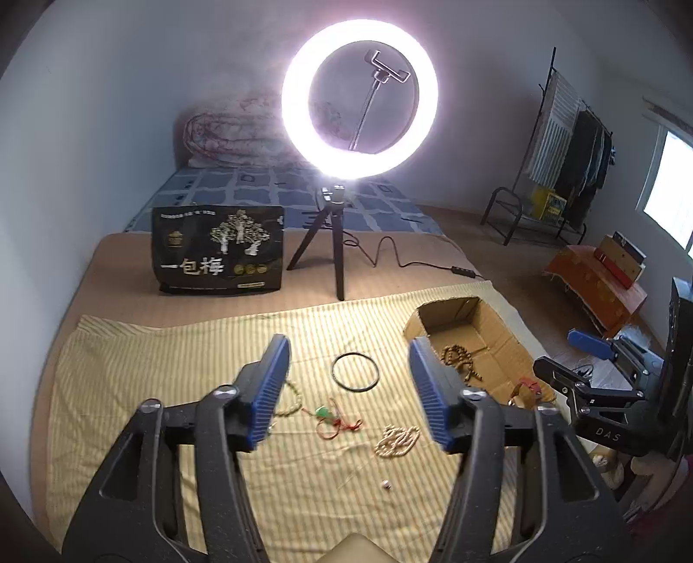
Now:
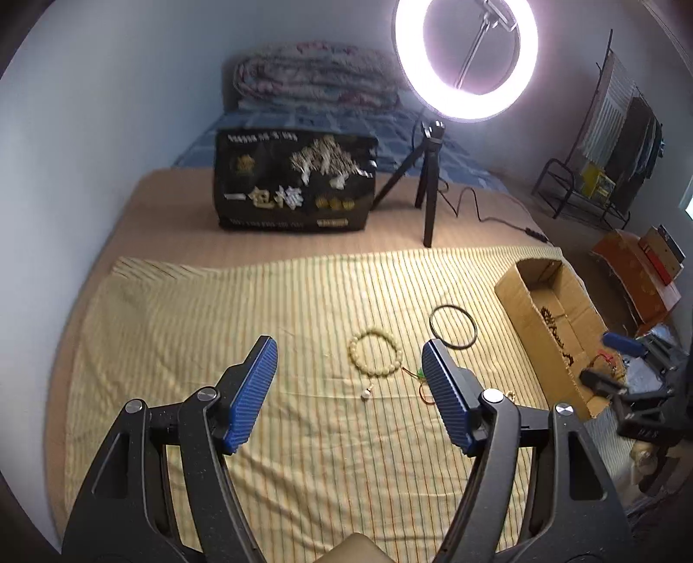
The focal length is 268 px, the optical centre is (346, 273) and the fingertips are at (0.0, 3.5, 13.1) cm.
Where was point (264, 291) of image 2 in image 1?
[193, 347]
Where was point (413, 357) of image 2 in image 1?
[312, 400]
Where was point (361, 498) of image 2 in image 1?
[269, 514]
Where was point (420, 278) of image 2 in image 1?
[326, 330]
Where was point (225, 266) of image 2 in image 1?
[163, 325]
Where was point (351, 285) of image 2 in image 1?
[263, 340]
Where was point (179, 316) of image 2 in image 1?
[129, 366]
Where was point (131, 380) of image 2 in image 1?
[94, 415]
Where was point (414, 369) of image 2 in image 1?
[313, 409]
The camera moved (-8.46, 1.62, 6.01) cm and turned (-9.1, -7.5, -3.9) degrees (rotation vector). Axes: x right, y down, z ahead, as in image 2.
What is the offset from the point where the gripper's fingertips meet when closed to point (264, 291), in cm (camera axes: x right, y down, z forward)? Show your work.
Match in image 1: (193, 347)
Lens distortion: too large to triangulate
Depth by eye ≈ 31.2 cm
Right of the camera ≈ -9.9 cm
Down from the camera ≈ 2.2 cm
From the fingertips = (right, down, depth) - fingertips = (-9.9, 2.2, 31.2) - (0.0, 3.5, 13.1) = (-9.9, -1.3, 18.1) cm
Is that point where the fingertips would close? no
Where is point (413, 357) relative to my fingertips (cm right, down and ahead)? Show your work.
Match in image 1: (312, 400)
Lens distortion: too large to triangulate
Depth by eye ≈ 28.4 cm
Right of the camera ≈ 7.5 cm
Down from the camera ≈ 9.5 cm
From the fingertips = (right, down, depth) - fingertips = (7.5, 9.5, 28.4) - (0.0, 3.5, 13.1) = (7.5, 6.0, 15.3) cm
Is that point where the fingertips would close? no
